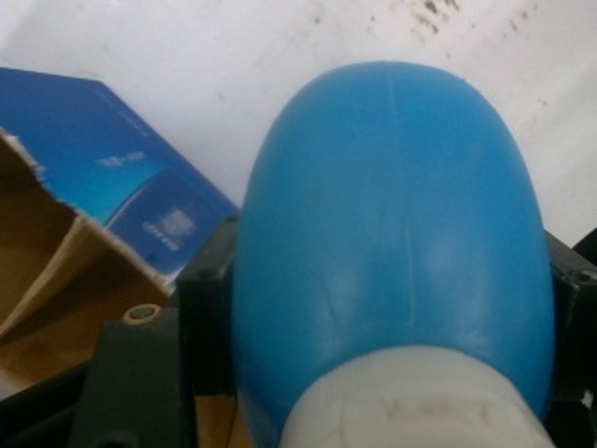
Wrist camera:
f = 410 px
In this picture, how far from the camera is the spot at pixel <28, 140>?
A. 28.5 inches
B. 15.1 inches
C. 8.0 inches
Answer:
C.
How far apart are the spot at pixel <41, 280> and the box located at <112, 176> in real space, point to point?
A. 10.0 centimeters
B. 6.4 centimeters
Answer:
B.
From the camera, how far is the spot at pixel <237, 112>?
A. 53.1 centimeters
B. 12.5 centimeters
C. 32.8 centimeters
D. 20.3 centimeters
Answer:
C.
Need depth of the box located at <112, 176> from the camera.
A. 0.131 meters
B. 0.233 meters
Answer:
B.
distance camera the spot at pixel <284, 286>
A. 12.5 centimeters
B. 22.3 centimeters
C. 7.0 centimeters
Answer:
C.
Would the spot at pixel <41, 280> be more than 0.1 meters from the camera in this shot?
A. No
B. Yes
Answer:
B.
